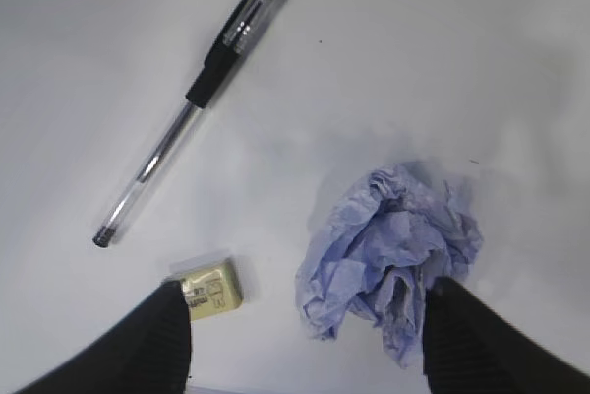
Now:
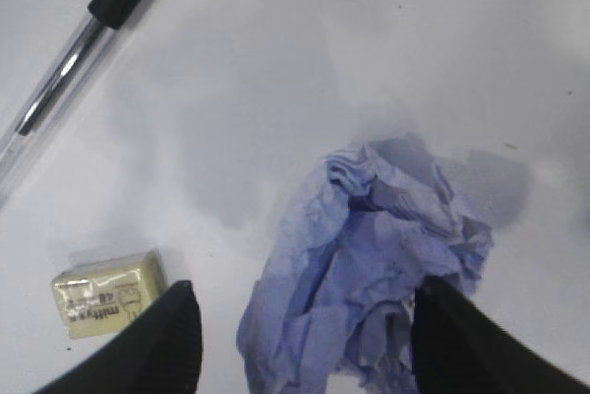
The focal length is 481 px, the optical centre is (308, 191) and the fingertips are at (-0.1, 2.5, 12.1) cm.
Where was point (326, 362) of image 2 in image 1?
[345, 293]
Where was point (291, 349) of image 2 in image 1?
[323, 279]
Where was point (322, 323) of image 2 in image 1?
[345, 268]
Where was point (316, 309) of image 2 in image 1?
[343, 260]
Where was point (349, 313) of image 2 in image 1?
[367, 269]
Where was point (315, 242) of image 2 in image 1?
[352, 221]
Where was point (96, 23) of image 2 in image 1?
[190, 105]
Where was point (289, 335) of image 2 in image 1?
[323, 270]
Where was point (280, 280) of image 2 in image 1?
[323, 236]
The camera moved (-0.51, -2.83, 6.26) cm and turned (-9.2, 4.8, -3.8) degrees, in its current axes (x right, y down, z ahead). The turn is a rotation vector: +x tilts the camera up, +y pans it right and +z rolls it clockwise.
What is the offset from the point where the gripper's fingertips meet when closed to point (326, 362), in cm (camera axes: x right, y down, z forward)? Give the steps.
Match in image 1: (345, 293)
Lens distortion: small
With the camera's turn undone = (345, 293) rotated by (9.2, -4.8, 3.8) degrees = (300, 215)
Parallax in y = 215 − 362 = -147 px
Pixels from centre = 215 − 191 = 24 px
Depth = (focal length × move down − pixels from centre × move ahead) / parallax = (481 × (-2.83) − 24 × 6.26) / (-147) = (-1361.23 − 150.24) / (-147) = -1511.47 / (-147) = 10.3 cm
Right of the camera = (x − centre x) × depth / focal length = (326 − 308) × 10.3 / 481 = 0.4 cm
Down from the camera = (y − centre y) × depth / focal length = (362 − 191) × 10.3 / 481 = 3.7 cm
Offset = (right, down, depth) − fingertips = (0.4, 3.7, 10.3) − (-0.1, 2.5, 12.1) = (0.5, 1.2, -1.8) cm
Between the fingers? yes
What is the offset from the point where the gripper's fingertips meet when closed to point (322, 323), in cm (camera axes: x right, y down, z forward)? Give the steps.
Match in image 1: (345, 268)
Lens distortion: small
With the camera's turn undone = (345, 268) rotated by (9.2, -4.8, 3.8) degrees = (302, 191)
Parallax in y = 191 − 323 = -132 px
Pixels from centre = 191 − 191 = 0 px
Depth = (focal length × move down − pixels from centre × move ahead) / parallax = (481 × (-2.83) − 0 × 6.26) / (-132) = (-1361.23 − 0) / (-132) = -1361.23 / (-132) = 10.3 cm
Right of the camera = (x − centre x) × depth / focal length = (322 − 308) × 10.3 / 481 = 0.3 cm
Down from the camera = (y − centre y) × depth / focal length = (323 − 191) × 10.3 / 481 = 2.8 cm
Offset = (right, down, depth) − fingertips = (0.3, 2.8, 10.3) − (-0.1, 2.5, 12.1) = (0.4, 0.3, -1.8) cm
Between the fingers? yes
